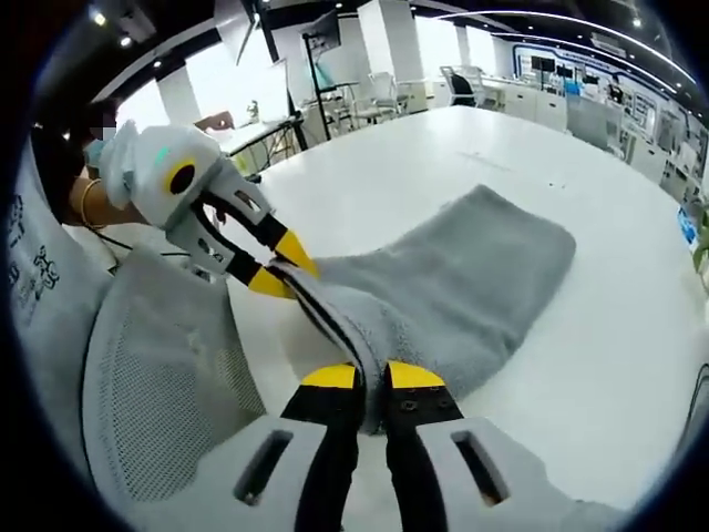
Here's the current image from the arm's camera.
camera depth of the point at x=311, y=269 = 0.19 m.
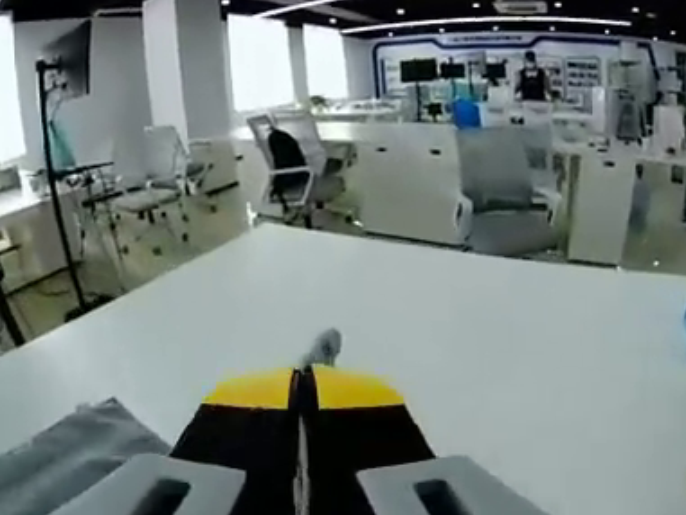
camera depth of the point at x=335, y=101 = 5.51 m.
